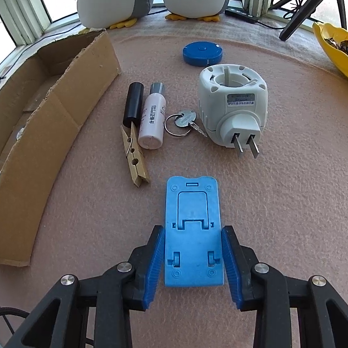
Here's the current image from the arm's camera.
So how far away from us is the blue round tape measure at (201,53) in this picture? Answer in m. approximately 0.198 m
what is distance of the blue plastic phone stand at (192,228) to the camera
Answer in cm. approximately 11.8 cm
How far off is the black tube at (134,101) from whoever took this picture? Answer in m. approximately 0.174 m
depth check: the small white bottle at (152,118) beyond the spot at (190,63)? no
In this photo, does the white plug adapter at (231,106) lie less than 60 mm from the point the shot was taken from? no
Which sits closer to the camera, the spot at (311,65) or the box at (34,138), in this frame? the box at (34,138)
